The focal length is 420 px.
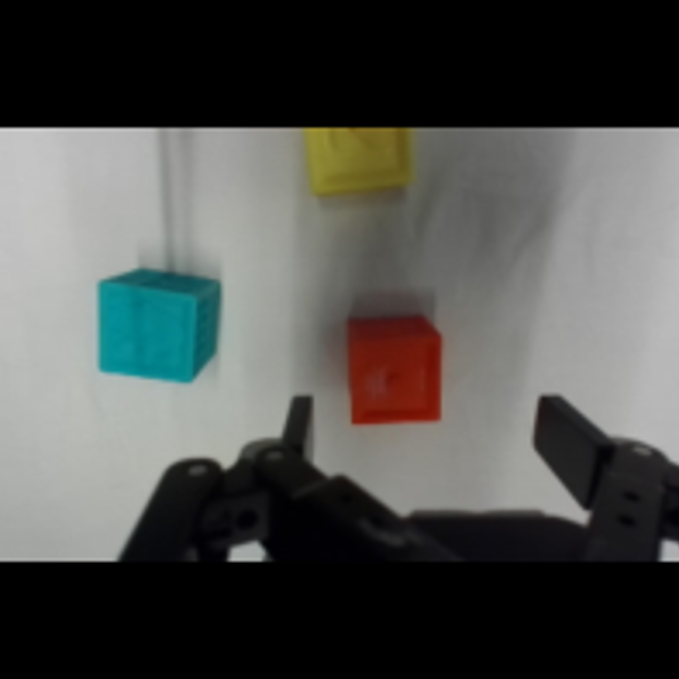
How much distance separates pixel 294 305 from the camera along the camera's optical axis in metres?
0.292

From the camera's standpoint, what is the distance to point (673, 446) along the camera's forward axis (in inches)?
12.43

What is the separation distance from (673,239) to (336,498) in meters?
0.311

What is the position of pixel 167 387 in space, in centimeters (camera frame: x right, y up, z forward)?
(-12.7, -3.6, 31.0)

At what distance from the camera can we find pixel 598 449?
113mm

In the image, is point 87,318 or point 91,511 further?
point 91,511

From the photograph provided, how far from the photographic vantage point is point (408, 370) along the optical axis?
0.815ft

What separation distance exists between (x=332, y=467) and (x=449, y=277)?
16.9 centimetres

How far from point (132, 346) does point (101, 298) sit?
1.24 inches

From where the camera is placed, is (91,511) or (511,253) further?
(91,511)

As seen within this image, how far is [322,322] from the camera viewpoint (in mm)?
294

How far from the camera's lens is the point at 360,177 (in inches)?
8.70

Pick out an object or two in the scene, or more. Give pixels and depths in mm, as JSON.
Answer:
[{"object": "teal cube", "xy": [156, 325], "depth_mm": 247}, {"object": "yellow cube", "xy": [356, 160], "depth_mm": 219}]

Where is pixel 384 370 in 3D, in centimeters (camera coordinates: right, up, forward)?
(2.7, -1.9, 24.8)

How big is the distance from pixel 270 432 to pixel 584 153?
0.287 metres

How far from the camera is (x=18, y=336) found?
0.302 m

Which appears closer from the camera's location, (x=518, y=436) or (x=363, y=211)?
(x=363, y=211)

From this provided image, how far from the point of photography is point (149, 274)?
0.907 ft
